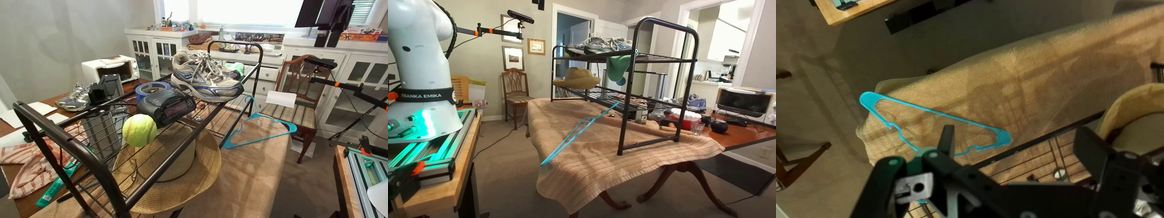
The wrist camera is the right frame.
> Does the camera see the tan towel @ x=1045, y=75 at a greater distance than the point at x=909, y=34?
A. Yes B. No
B
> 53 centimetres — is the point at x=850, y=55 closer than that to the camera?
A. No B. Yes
A
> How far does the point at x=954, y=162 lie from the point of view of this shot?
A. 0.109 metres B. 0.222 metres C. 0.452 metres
A
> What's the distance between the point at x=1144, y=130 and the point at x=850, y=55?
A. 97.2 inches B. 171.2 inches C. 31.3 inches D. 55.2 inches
D
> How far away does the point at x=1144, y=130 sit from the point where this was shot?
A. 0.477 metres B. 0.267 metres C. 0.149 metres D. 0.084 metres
A
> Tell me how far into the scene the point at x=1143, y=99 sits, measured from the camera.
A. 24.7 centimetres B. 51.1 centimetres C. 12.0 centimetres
B
